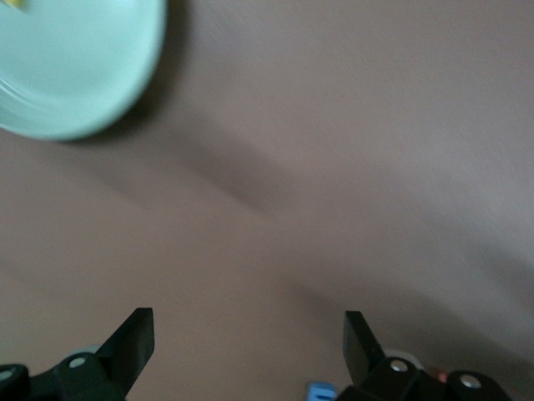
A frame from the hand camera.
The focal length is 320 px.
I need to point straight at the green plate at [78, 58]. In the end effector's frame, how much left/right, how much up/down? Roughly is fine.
Left: 13 cm, up: 16 cm
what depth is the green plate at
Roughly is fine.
Roughly 24 cm
